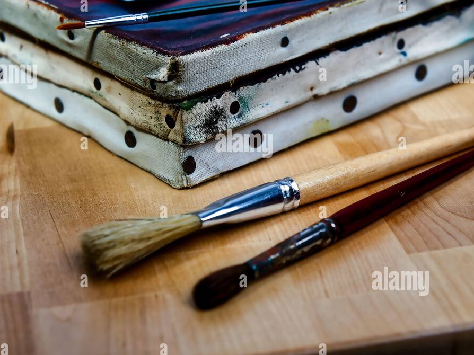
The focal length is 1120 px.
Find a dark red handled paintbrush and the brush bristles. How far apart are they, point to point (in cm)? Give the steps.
Dark red handled paintbrush: pixel (337, 227), depth ≈ 54.4 cm
Brush bristles: pixel (133, 239), depth ≈ 52.5 cm
Difference across the image ≈ 9.7 cm
Depth difference = 54.4 - 52.5 = 1.9 cm
Distance = sqrt(difference across the image^2 + depth difference^2) = sqrt(9.7^2 + 1.9^2) = 9.9 cm
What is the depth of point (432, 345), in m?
0.49
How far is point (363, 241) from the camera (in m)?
0.55
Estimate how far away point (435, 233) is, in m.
0.56
